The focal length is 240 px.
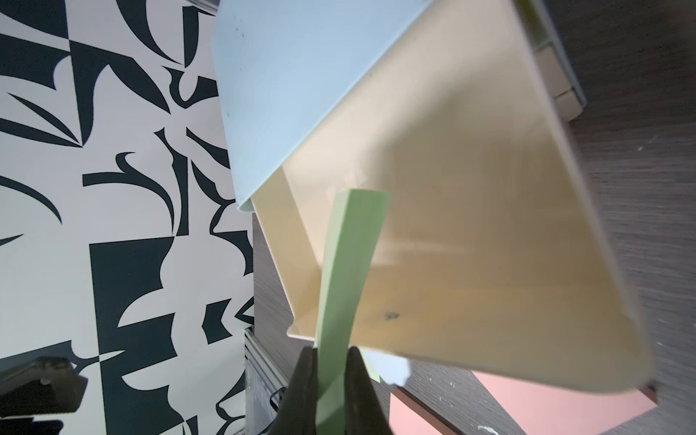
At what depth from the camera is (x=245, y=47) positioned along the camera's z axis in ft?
0.480

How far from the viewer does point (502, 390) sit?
0.188 meters

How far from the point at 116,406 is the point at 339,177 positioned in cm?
69.2

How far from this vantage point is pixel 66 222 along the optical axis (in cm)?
43.1

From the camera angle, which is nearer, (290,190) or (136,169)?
(290,190)

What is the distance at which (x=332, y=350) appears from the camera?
0.076 m

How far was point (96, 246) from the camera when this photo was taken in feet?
1.512

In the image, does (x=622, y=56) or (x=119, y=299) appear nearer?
(x=622, y=56)

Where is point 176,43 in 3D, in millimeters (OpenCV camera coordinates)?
(-327, -340, 502)

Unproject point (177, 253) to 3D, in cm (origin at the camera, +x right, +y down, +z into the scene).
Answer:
(-35.4, 7.1, 54.6)

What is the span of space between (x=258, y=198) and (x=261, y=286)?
441mm

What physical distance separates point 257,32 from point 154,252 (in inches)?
21.25

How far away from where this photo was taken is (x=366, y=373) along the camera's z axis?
7.9 centimetres

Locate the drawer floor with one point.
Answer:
(471,226)

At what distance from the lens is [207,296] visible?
59.7 centimetres

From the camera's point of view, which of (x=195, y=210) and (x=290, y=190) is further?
(x=195, y=210)

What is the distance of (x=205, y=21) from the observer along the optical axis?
528mm

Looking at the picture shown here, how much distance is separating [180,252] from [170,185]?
0.141 meters
